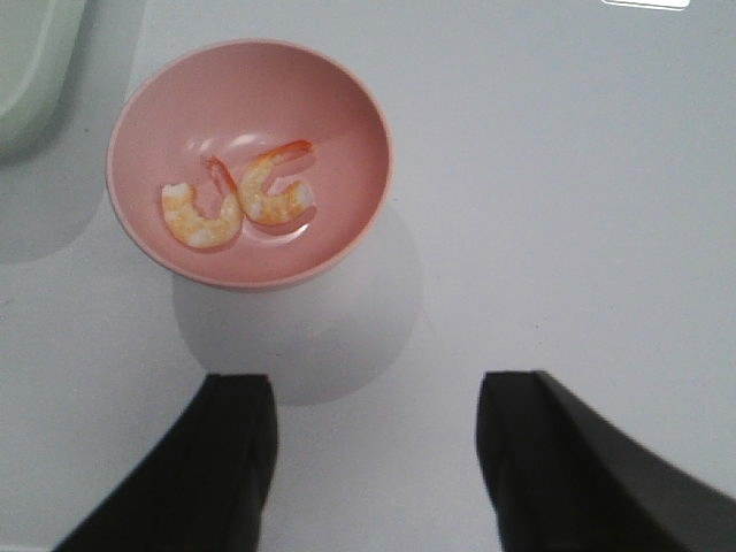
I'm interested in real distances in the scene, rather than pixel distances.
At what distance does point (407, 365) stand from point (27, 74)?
9.45 inches

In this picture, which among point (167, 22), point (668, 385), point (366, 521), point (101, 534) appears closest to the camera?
point (101, 534)

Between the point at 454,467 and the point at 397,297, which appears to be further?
the point at 397,297

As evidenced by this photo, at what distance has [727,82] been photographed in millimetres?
377

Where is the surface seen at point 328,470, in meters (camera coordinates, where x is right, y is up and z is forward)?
(-0.018, -0.104, 0.284)

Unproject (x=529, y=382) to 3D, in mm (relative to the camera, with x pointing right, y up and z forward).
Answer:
(31, -23, 108)

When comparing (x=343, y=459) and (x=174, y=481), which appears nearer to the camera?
(x=174, y=481)

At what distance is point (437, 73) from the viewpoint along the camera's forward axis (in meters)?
0.365

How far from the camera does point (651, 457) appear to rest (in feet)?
0.270

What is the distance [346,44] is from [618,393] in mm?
265

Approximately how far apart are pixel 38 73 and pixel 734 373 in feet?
1.296

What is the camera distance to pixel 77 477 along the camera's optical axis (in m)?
0.276

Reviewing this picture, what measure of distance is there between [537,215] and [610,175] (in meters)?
0.055

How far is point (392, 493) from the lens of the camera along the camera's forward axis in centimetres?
28.2

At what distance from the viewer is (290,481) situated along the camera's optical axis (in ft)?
0.922

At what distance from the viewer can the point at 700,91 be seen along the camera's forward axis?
37.3cm

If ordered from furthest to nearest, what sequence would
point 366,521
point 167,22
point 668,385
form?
point 167,22, point 668,385, point 366,521

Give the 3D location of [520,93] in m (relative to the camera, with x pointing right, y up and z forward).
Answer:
(0.100, 0.108, 0.364)

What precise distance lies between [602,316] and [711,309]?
0.209 feet

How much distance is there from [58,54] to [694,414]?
384 millimetres

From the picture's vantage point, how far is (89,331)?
299 millimetres

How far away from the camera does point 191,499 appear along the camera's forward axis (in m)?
0.080

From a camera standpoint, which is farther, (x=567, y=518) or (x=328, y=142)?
(x=328, y=142)
